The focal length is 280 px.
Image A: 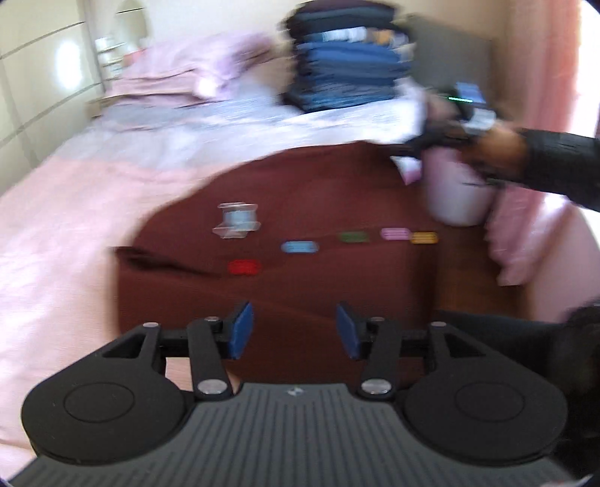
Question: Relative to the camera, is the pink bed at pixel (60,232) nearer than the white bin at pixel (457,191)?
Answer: Yes

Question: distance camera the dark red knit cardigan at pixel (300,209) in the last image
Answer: 37.3 centimetres

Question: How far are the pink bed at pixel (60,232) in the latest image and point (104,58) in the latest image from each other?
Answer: 195.0 centimetres

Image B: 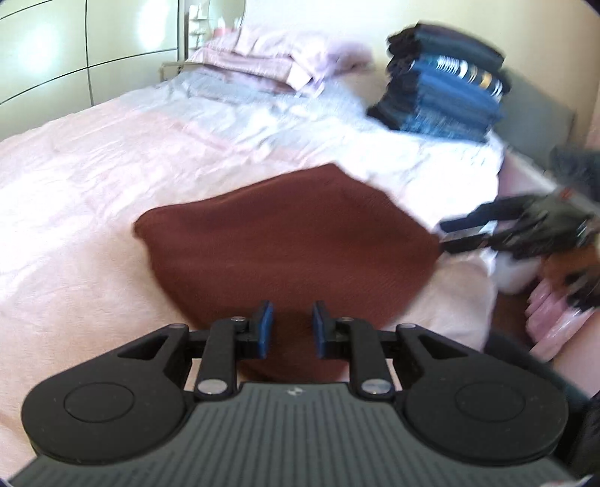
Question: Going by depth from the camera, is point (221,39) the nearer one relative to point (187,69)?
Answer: Yes

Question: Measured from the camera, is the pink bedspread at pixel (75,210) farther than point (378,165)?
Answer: No

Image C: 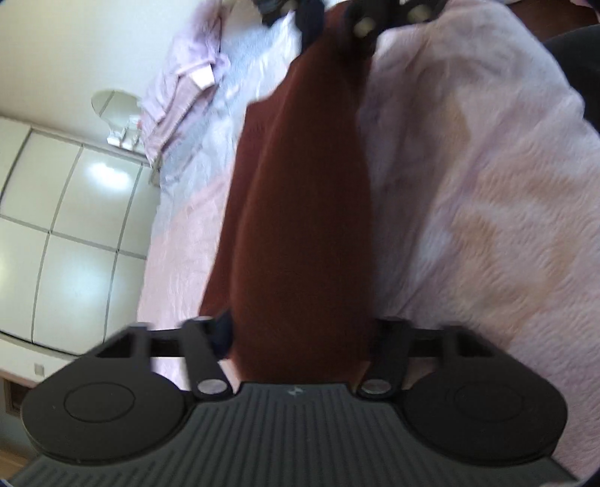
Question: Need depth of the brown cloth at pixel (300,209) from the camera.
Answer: 11.2 centimetres

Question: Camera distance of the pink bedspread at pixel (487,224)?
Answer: 11.5 centimetres

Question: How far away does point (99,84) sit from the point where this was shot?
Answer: 130.5 centimetres

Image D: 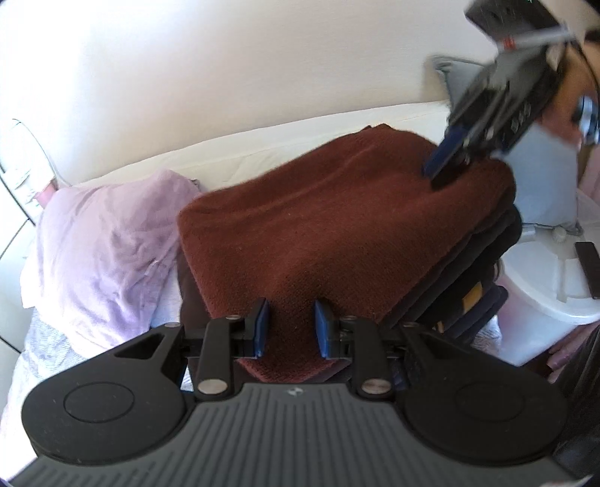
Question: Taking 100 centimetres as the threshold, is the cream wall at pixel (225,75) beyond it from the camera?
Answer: No

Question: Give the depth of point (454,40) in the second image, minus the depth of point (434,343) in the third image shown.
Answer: 43.1 centimetres

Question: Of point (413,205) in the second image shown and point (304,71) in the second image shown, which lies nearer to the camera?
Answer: Point (413,205) in the second image shown

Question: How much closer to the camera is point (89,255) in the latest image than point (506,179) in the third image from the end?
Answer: 26.0 centimetres

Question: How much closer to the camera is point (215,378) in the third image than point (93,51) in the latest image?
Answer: 51.6 centimetres

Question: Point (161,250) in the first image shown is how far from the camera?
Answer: 33.7 centimetres

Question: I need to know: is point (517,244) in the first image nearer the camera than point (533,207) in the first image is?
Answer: No

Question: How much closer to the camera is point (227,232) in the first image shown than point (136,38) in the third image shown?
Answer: 70.5 centimetres

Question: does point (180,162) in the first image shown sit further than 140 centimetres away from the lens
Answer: No

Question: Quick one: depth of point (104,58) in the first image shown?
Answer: 143.3 centimetres

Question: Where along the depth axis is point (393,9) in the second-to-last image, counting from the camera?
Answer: 9.1 centimetres

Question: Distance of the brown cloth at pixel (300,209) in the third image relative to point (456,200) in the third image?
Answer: 8.8 centimetres

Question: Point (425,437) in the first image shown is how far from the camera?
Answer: 4.0 centimetres

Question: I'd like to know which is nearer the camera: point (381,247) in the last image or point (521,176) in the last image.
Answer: Point (381,247) in the last image

